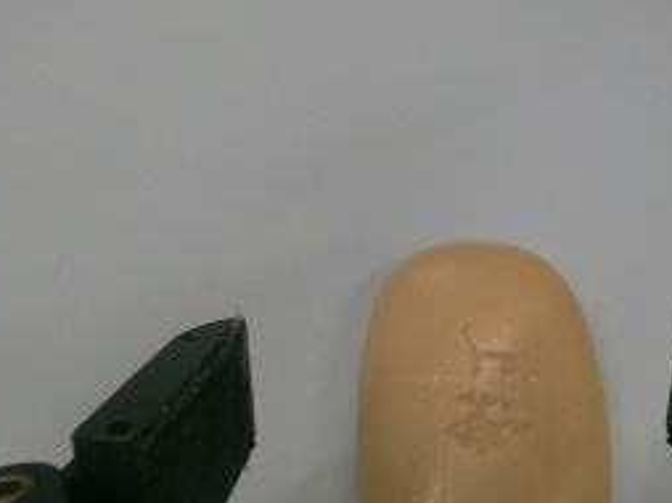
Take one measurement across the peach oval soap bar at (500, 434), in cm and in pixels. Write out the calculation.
Real span ~ 5.6 cm
Edges: (358, 434), (607, 434)
Span in the image = 607 - 358 = 249 px
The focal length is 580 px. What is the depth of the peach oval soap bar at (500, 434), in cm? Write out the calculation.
Depth = focal length * real span / span in the image = 580 * 5.6 / 249 = 13.0 cm
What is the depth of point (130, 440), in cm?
6.4
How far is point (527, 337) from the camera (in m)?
0.136
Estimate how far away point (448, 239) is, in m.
0.177
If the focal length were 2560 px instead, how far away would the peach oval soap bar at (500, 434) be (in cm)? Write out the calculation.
Depth = focal length * real span / span in the image = 2560 * 5.6 / 249 = 57.6 cm
